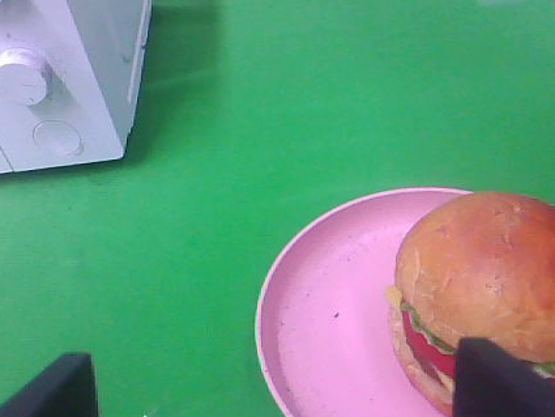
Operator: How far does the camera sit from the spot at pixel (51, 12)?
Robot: About 428 millimeters.
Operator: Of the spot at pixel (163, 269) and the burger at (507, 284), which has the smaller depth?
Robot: The burger at (507, 284) is closer to the camera.
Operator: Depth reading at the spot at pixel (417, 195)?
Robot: The camera is 454 millimeters from the spot at pixel (417, 195).
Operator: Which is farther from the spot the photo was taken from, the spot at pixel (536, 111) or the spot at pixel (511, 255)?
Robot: I think the spot at pixel (536, 111).
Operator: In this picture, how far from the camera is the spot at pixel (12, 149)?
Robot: I'd say 511 millimeters.
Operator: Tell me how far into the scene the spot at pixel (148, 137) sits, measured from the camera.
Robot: 567 millimeters or so.
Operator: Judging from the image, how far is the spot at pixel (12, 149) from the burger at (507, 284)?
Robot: I'd say 384 millimeters.
